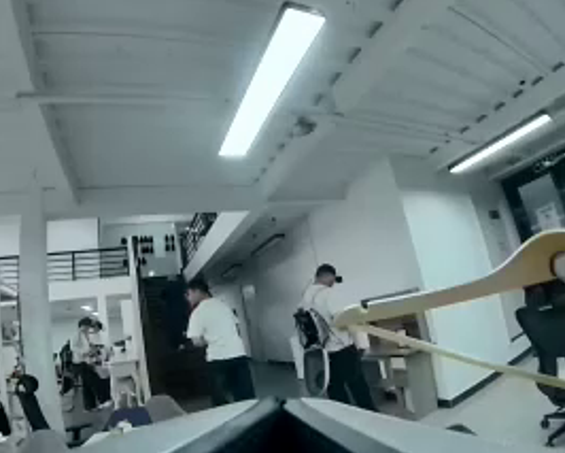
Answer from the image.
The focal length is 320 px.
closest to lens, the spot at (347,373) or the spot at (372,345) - The spot at (347,373)
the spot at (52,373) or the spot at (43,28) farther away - The spot at (52,373)
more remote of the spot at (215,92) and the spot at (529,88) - The spot at (529,88)
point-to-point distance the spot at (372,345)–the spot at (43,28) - 4.19 metres
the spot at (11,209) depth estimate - 2.53 metres
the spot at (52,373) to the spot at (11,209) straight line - 1.60 metres
